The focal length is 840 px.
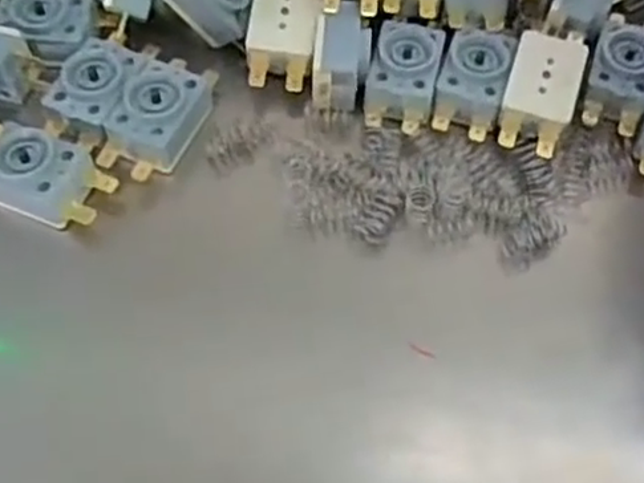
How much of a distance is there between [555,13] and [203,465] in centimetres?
26.4

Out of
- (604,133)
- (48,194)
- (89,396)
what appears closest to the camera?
(48,194)

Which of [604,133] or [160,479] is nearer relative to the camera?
[604,133]

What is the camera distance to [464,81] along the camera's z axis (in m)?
0.326

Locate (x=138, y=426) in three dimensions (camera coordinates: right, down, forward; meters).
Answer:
(-0.085, 0.086, 0.397)

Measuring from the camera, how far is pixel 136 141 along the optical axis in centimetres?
31.4

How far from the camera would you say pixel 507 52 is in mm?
328

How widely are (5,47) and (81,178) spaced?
63 millimetres

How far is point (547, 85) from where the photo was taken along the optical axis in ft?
1.048

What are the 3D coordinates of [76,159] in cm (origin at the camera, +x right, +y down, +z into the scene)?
(-8.9, -3.0, 30.9)

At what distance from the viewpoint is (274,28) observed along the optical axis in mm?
334

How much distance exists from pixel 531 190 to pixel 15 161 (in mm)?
189

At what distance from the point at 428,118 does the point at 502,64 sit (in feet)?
0.118

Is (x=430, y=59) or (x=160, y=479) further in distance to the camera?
(x=160, y=479)

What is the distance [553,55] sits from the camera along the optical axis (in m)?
0.323

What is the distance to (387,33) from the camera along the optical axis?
1.111 feet

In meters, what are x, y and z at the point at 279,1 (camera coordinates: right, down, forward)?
(-0.017, -0.097, 0.337)

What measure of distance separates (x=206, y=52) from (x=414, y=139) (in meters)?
0.096

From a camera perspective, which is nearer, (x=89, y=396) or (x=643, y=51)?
(x=643, y=51)

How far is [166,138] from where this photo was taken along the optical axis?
1.027 ft

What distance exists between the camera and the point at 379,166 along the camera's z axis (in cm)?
31.9

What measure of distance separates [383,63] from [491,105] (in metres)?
0.046

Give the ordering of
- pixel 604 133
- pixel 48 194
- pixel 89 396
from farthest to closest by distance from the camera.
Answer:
pixel 89 396 > pixel 604 133 > pixel 48 194
